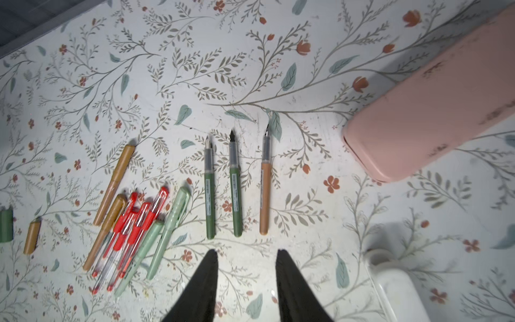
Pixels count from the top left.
* **TCP move to the pink case seen at (432, 111) (L/R, U/D, F/B):** right 6.1 in / up 2.1 in / forward 3.6 in
